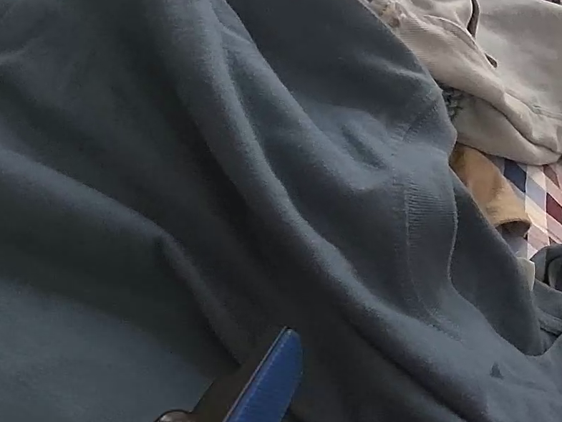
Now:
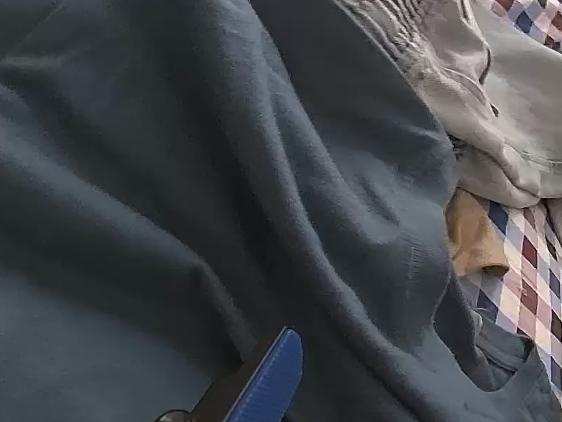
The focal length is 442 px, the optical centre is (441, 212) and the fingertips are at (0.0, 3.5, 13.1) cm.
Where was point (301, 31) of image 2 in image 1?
out of view
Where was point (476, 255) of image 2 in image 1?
[493, 212]
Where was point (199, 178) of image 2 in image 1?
[157, 144]
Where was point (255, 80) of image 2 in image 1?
[203, 34]
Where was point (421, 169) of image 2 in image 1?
[414, 115]
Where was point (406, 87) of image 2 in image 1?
[379, 29]
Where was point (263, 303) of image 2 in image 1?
[242, 272]
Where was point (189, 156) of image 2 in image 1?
[146, 123]
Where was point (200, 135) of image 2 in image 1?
[155, 100]
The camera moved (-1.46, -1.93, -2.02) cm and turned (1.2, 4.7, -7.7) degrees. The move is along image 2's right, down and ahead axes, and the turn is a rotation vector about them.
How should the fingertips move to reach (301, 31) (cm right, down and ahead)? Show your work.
In image 1: out of view, so can't triangulate
Estimated depth ≈ 16.6 cm
Right of the camera ≈ -5.8 cm
Down from the camera ≈ -7.5 cm
Offset = (right, down, depth) - fingertips = (-5.8, -7.5, 16.6) - (0.0, 3.5, 13.1) = (-5.8, -11.0, 3.5) cm
Between the fingers? no
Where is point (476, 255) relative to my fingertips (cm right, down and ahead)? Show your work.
In image 1: (493, 212)
Lens distortion: small
Corrected for the turn = (493, 212) rotated by (-1.2, -4.7, 7.7) degrees = (456, 226)
Parallax in y = 226 - 255 = -29 px
Pixels from centre = 226 - 212 = 14 px
Depth = (focal length · move down - pixels from centre · move ahead) / parallax = (442 · (-1.93) - 14 · (-2.02)) / (-29) = (-853.06 - (-28.28)) / (-29) = -824.78 / (-29) = 28.4 cm
Right of the camera = (x - centre x) · depth / focal length = (476 - 441) · 28.4 / 442 = 2.2 cm
Down from the camera = (y - centre y) · depth / focal length = (255 - 212) · 28.4 / 442 = 2.8 cm
Offset = (right, down, depth) - fingertips = (2.2, 2.8, 28.4) - (0.0, 3.5, 13.1) = (2.2, -0.7, 15.3) cm
Between the fingers? no
